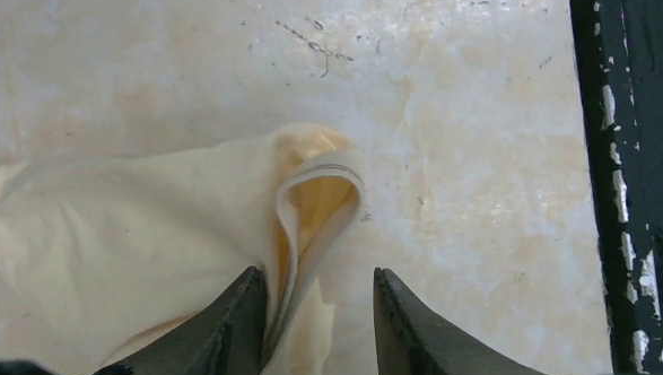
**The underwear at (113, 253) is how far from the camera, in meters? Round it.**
~0.19 meters

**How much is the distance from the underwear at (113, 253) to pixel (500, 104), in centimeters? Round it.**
~16 centimeters

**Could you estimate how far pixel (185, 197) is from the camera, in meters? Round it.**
~0.18 meters

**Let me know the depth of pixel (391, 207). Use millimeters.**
~186 millimeters

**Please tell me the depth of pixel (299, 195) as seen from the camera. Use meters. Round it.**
~0.18 meters

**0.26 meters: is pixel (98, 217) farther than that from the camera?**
Nope

